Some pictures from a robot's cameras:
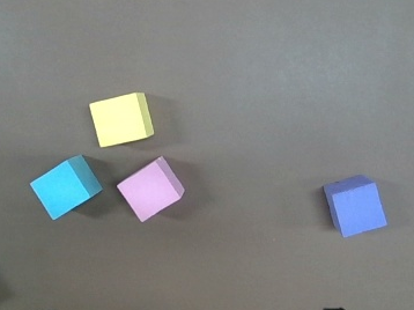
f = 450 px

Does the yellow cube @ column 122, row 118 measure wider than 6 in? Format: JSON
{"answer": false}
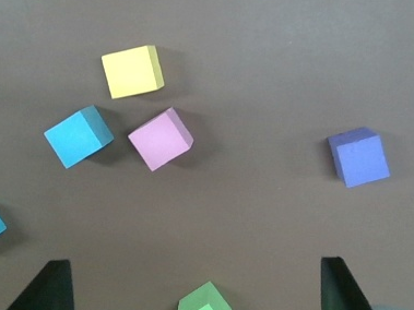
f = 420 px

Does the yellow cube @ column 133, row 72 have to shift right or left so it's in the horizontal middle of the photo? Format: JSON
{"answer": "right"}
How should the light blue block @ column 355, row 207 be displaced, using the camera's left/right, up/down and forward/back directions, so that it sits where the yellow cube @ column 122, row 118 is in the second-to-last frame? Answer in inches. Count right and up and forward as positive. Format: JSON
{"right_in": -11.7, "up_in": 4.5, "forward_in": -0.1}
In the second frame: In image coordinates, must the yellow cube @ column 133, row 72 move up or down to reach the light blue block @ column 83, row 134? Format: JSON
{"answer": "down"}
